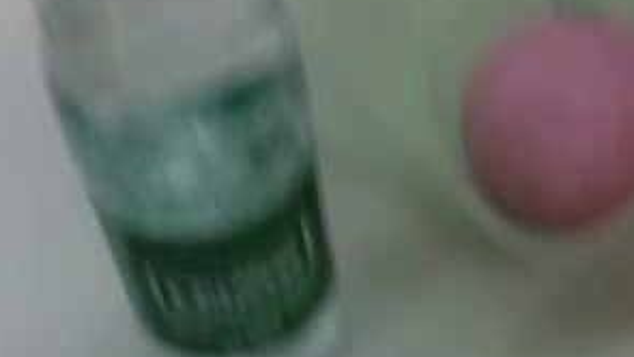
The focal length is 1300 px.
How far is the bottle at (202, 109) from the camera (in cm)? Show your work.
Actual span ≈ 5.5 cm
Edge pixels: (69, 141), (305, 85)
Span in pixels = √((305 − 69)² + (141 − 85)²) = 243 px
Distance = focal length × actual span / span in pixels = 1300 × 5.5 / 243 = 29.4 cm
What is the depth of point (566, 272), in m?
0.387
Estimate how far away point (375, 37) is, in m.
0.431
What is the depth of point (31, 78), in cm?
45.7
